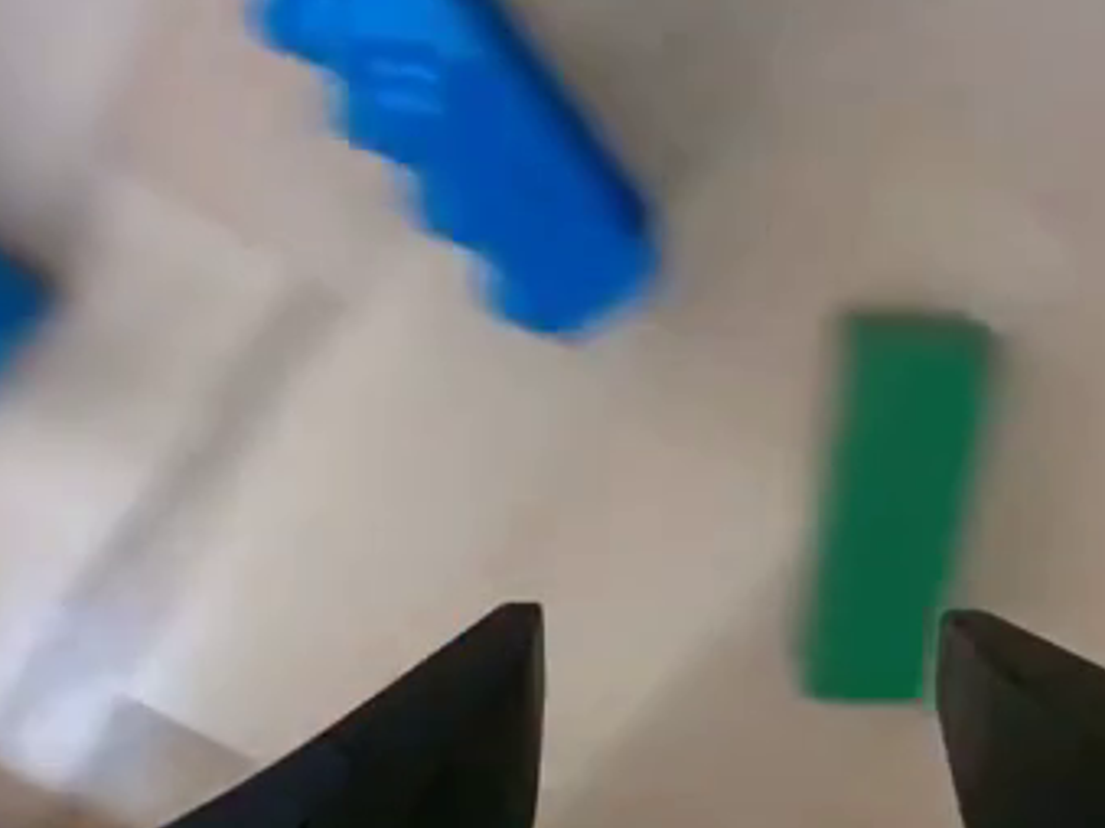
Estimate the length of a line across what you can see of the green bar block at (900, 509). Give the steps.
Physical span ≈ 2.5 cm
Edges: (824, 498), (963, 519)
Span in pixels = √((963 - 824)² + (519 - 498)²) = 141 px
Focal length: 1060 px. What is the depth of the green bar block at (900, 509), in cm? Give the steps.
Depth = focal length × physical span / span in pixels = 1060 × 2.5 / 141 = 18.8 cm
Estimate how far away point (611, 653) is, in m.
0.219
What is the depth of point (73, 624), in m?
0.217
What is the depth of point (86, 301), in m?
0.185
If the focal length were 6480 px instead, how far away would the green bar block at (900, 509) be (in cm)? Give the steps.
Depth = focal length × physical span / span in pixels = 6480 × 2.5 / 141 = 114.9 cm
